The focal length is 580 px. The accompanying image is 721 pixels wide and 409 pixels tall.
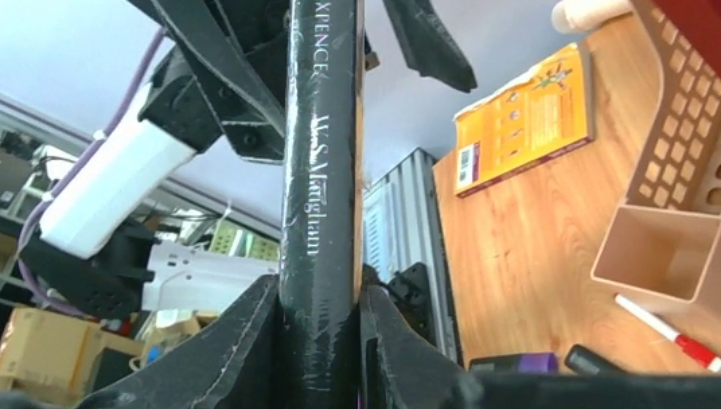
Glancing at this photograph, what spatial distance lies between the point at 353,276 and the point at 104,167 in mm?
415

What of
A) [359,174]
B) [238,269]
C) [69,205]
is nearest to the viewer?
[359,174]

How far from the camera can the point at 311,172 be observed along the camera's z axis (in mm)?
127

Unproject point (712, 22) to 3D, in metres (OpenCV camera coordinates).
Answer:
(0.143, -0.074, 0.238)

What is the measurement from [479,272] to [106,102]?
55.8cm

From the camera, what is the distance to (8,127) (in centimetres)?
81.6

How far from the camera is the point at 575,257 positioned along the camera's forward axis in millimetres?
585

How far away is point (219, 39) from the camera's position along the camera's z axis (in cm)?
29.1

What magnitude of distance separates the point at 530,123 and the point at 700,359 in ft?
1.13

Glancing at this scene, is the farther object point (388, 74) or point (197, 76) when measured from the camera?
point (388, 74)

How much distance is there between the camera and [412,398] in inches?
2.82

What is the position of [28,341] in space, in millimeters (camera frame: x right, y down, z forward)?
(-1940, 799, 3282)

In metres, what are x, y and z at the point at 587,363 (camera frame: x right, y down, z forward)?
(0.199, 0.141, 0.509)

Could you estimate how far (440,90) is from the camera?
32.85 inches

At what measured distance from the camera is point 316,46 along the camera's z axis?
0.14 m

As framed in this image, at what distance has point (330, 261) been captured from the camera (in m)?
0.12

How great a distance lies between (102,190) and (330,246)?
16.70 inches

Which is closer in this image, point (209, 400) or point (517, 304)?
point (209, 400)

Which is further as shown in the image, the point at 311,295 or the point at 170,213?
the point at 170,213

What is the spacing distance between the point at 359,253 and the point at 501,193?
61.3 centimetres

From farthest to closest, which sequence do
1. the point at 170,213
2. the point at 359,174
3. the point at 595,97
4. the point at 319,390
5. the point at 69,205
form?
the point at 170,213, the point at 595,97, the point at 69,205, the point at 359,174, the point at 319,390

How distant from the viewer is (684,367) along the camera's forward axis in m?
0.46

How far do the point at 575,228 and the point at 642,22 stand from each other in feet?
0.73
